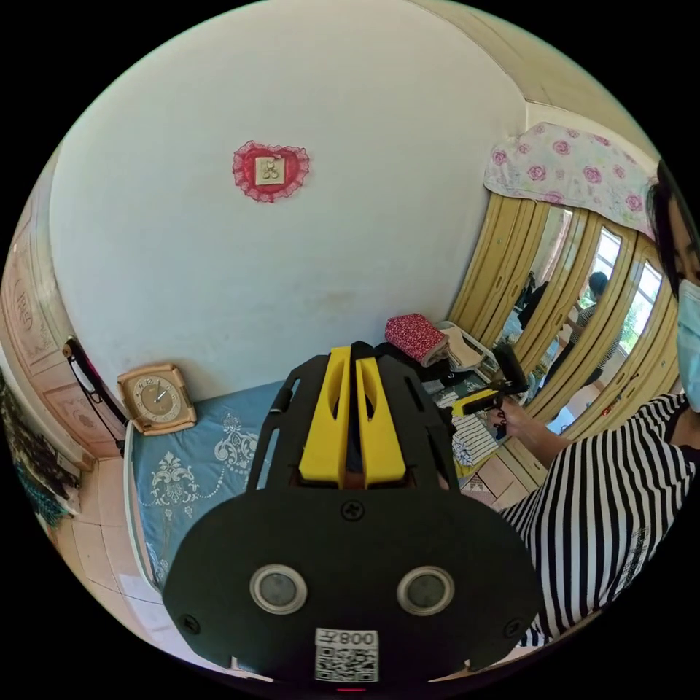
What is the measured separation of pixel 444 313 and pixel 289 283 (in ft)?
4.262

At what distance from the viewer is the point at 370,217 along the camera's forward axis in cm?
80.4

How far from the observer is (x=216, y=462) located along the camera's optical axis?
72.5 centimetres

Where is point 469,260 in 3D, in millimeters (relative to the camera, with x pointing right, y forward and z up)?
(900, 1350, 737)

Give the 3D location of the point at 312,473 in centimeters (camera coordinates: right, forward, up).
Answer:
(-1.4, 6.0, -3.9)

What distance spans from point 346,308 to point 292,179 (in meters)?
0.670

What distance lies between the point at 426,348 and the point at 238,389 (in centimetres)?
104.7

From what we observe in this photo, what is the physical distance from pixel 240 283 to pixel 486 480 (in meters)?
2.165

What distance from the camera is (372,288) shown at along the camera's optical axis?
3.526ft

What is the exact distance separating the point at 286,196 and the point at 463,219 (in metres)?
1.124

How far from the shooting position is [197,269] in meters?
0.587

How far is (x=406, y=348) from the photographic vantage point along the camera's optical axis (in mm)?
1083

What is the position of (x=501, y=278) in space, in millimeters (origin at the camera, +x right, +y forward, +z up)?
(1023, 1150, 536)

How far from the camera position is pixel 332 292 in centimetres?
96.8

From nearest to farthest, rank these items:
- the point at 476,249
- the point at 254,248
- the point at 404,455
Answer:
the point at 404,455
the point at 254,248
the point at 476,249

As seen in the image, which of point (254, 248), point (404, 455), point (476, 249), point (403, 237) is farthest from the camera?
point (476, 249)

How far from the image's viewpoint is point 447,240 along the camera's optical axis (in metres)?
1.118

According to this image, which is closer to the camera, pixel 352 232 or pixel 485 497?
pixel 352 232

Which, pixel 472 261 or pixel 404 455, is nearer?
pixel 404 455

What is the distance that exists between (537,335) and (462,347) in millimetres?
566

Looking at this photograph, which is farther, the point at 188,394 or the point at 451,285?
the point at 451,285

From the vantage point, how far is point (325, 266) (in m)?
0.860

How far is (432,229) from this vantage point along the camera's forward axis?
100.5 centimetres
